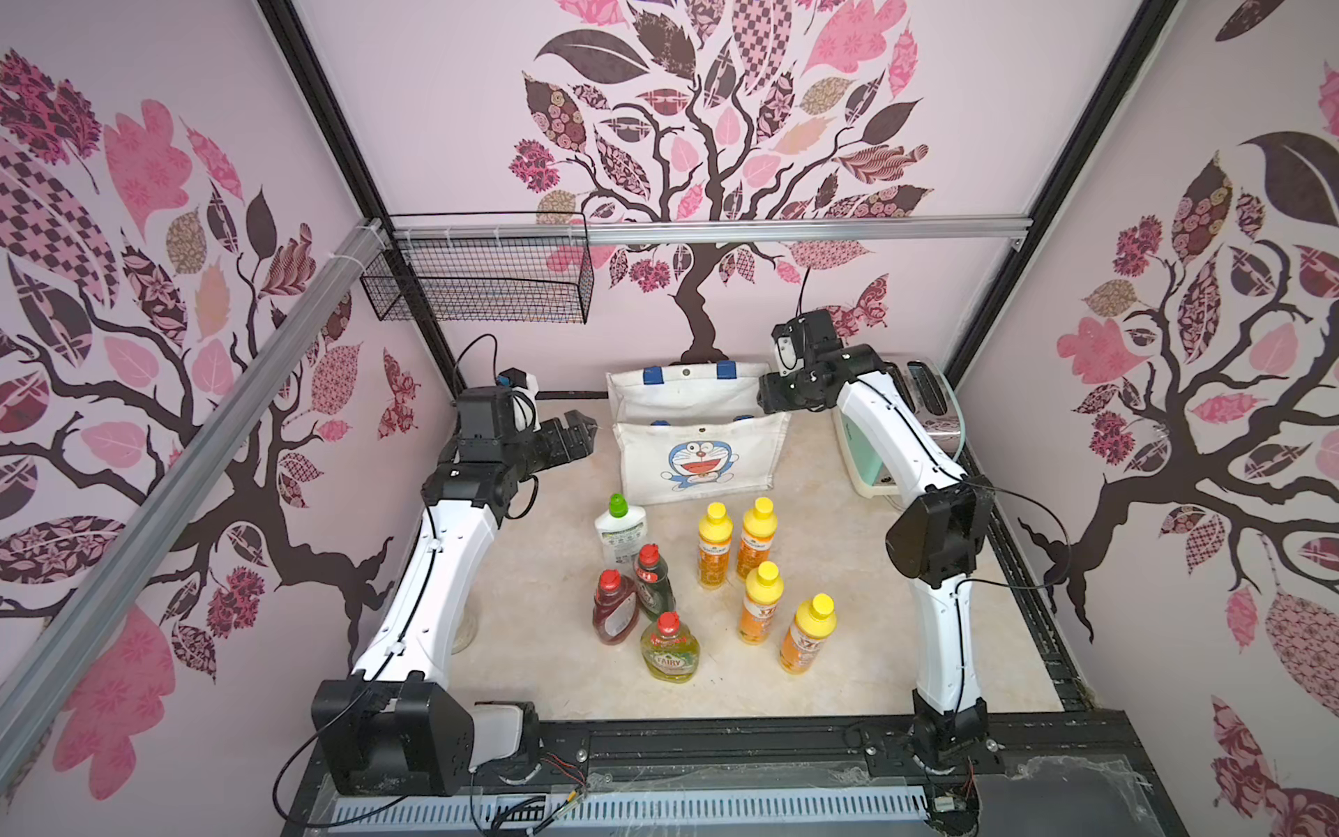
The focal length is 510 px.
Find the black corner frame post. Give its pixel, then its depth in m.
(282, 17), 0.684 m
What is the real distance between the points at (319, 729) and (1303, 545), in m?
0.984
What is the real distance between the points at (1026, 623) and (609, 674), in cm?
72.9
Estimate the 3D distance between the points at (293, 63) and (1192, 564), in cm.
142.4
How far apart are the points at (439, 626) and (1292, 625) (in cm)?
90.6
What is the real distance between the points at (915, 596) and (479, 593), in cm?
72.2
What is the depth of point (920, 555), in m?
0.575
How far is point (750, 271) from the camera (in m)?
1.049
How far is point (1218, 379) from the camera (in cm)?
64.0
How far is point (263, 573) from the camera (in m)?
0.680
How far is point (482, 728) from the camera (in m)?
0.550
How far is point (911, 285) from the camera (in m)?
1.096
